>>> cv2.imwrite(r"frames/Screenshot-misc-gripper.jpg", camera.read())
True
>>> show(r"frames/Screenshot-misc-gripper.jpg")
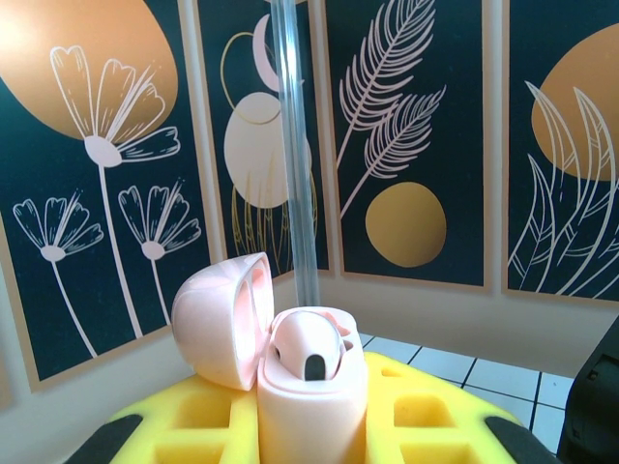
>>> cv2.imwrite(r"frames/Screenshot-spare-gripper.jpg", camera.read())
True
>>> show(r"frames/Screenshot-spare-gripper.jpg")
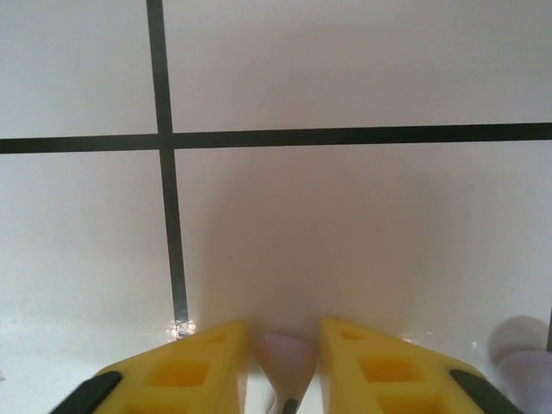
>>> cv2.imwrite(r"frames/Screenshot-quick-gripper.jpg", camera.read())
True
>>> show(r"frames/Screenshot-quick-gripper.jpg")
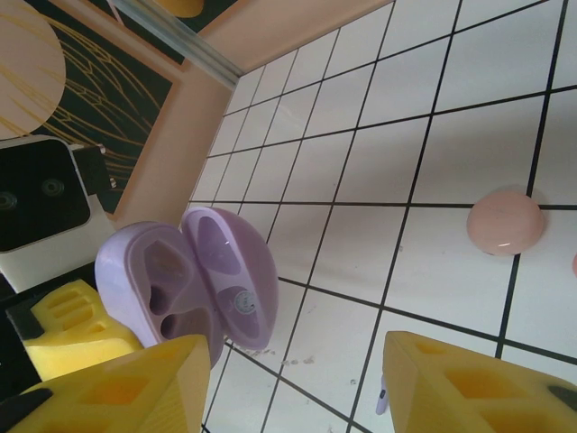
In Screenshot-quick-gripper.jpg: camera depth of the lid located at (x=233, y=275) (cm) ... 10.6
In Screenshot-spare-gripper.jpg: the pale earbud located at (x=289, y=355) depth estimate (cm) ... 8.9
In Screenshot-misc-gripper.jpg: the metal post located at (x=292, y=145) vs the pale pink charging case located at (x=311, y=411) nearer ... pale pink charging case
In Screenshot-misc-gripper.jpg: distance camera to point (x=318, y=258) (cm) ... 94.6
